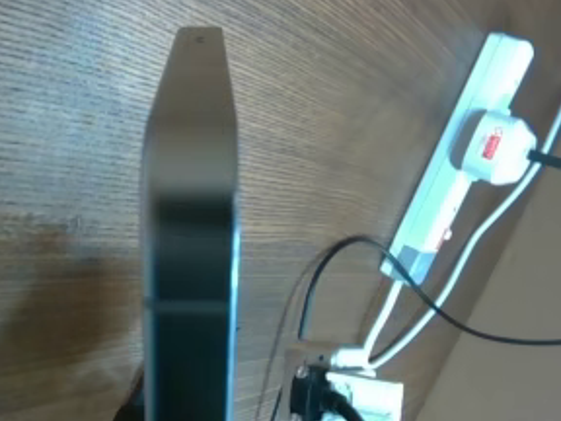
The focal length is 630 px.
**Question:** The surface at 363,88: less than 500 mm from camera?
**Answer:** yes

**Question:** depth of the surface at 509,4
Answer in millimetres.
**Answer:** about 523 mm

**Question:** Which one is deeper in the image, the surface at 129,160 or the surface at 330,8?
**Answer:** the surface at 330,8

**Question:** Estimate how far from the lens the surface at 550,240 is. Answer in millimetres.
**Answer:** about 863 mm

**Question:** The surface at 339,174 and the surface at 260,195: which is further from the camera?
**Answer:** the surface at 339,174

